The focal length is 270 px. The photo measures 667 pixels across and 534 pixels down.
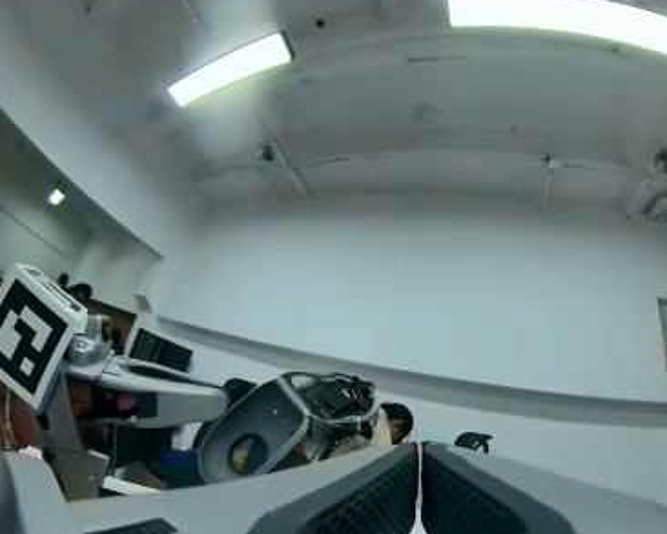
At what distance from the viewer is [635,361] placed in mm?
940

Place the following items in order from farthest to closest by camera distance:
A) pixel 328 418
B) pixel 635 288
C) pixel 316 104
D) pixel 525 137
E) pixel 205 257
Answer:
pixel 205 257 → pixel 316 104 → pixel 525 137 → pixel 635 288 → pixel 328 418

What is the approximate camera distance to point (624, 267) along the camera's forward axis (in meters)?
1.235

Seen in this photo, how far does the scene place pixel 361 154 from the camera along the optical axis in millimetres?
2245

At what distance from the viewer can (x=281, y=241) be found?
2.724 meters

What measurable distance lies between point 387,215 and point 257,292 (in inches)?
51.66

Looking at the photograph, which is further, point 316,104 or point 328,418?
point 316,104

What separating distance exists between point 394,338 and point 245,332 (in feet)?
4.266

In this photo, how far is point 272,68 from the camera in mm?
1655

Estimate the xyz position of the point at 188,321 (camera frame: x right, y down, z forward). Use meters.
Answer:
(-1.485, 0.509, 2.785)

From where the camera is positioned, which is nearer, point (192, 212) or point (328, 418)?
point (328, 418)

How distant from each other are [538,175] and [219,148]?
3.185 metres

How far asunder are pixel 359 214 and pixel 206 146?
2.029 metres

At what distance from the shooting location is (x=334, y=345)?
1.934 m

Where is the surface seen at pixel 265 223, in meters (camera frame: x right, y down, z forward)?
(-0.716, -0.454, 2.989)

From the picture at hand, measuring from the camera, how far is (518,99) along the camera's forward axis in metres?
1.501

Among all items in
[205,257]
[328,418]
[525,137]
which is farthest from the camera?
[205,257]

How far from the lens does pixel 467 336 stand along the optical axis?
1549 mm

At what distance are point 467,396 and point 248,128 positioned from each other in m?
2.992

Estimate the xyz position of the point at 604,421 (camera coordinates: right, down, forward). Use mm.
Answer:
(1554, 922, 940)

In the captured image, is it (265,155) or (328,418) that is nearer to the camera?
(328,418)

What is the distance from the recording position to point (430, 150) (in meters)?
1.962

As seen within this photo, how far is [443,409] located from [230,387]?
1603 millimetres
